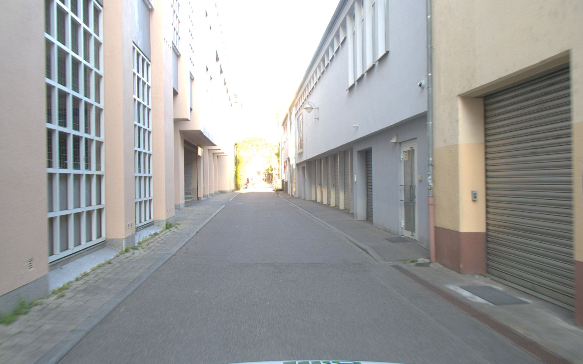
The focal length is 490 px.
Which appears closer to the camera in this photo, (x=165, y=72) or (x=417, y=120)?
(x=417, y=120)

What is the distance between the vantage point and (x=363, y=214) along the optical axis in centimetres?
1718

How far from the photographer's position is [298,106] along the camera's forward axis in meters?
37.9

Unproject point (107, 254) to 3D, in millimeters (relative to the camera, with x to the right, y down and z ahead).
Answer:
(-3408, 1293, 8844)

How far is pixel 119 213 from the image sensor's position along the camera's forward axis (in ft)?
31.3

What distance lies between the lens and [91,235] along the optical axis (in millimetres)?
8800

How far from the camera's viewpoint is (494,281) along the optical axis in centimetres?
745

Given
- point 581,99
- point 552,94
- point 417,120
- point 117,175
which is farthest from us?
point 417,120

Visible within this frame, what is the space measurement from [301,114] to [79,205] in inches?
1052

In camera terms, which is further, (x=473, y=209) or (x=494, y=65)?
(x=473, y=209)

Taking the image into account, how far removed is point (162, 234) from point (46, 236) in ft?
22.8

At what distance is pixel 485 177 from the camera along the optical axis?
814 centimetres

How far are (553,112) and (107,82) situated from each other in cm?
771

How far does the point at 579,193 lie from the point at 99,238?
773cm

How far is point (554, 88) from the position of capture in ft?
20.9

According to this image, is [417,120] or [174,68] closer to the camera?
[417,120]

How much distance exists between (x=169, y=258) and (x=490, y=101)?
6234 millimetres

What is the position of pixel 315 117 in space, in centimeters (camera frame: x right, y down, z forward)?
(107, -317, 2653)

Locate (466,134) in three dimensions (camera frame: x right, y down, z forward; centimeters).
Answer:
(283, -71, 815)

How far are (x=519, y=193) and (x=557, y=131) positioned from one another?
1.23 m

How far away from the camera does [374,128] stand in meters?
14.0

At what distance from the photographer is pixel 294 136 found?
40919mm

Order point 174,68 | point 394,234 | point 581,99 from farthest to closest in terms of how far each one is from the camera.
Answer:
point 174,68, point 394,234, point 581,99
